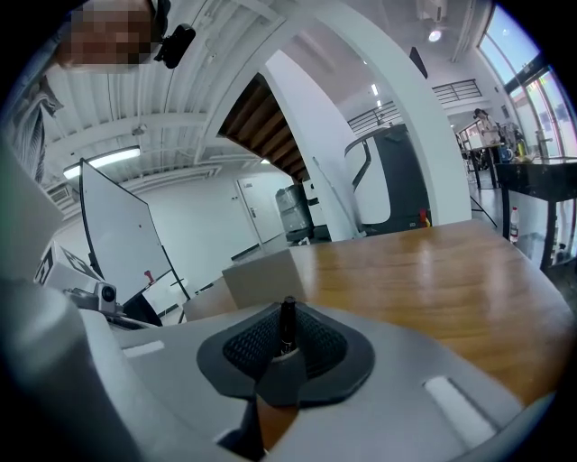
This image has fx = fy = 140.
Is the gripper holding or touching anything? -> It appears to be holding a small, dark, upright cylindrical object between its black fingers.
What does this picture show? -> A wide-angle view from a gripper over a wooden table in a bright, white-walled workspace, with a whiteboard on the left and a person partly visible at the top left.
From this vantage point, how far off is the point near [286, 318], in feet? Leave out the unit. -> 0.3
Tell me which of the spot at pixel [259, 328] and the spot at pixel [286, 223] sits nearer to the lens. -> spot at pixel [259, 328]
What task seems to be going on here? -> Handling a small dark object at a table
